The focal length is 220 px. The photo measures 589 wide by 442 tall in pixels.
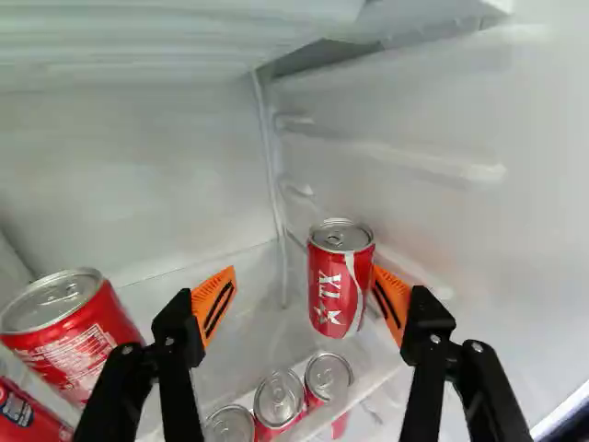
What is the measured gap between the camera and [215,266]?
35.2cm

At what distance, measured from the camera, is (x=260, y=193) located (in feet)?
1.165

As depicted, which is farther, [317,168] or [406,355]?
[317,168]

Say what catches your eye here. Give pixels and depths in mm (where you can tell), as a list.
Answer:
- upright red drink can [339,282]
- large red can [70,336]: 120 mm
- silver lid [279,400]: 221 mm

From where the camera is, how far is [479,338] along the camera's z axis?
0.145 meters

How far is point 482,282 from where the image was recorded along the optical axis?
134 millimetres

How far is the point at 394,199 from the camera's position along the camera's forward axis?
0.174 m

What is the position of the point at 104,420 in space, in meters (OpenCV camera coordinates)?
(-0.075, 0.071, 0.078)

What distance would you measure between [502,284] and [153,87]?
0.366 m

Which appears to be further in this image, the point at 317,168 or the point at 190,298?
the point at 317,168

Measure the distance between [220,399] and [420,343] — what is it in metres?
0.332

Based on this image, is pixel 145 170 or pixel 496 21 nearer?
pixel 496 21

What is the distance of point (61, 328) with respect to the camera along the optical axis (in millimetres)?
117

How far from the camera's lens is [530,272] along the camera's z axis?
11.2 centimetres

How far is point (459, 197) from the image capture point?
0.132 meters

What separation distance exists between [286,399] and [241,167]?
0.970 ft

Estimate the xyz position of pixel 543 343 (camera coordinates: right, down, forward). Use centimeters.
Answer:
(13.1, 6.1, 11.5)

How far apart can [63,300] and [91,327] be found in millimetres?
23
